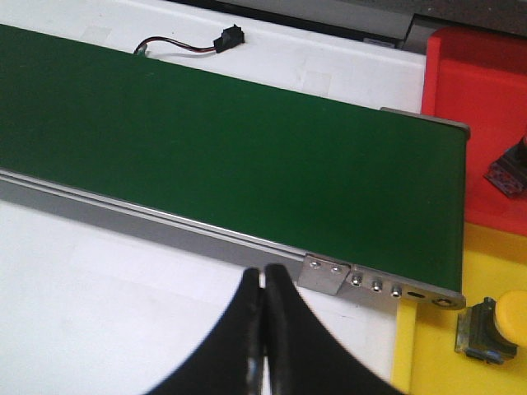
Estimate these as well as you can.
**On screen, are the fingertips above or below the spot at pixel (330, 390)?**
The fingertips appear above the spot at pixel (330, 390) in the camera image.

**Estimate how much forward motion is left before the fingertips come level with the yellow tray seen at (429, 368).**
I'd say 15.2 cm.

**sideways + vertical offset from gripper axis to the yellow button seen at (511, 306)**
The gripper should go 16.1 cm right and 9.6 cm down.

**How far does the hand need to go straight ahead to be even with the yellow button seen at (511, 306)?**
12.7 cm in the pointing direction.

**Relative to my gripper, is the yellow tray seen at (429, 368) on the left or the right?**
Right, I think.

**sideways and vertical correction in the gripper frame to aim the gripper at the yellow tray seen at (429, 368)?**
To center the yellow tray seen at (429, 368) on the tool axis, the gripper moves 12.7 cm right and 17.3 cm down.

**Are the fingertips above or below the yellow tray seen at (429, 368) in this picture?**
In the picture, the fingertips are above the yellow tray seen at (429, 368).

